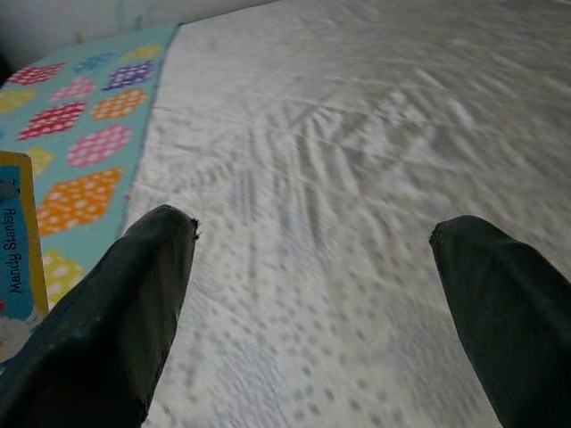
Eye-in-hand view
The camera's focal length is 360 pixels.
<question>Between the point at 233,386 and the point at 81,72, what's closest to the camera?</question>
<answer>the point at 233,386</answer>
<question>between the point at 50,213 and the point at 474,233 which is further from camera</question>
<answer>the point at 50,213</answer>
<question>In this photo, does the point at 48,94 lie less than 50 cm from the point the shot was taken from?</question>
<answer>no</answer>
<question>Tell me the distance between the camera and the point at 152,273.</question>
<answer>7 cm</answer>
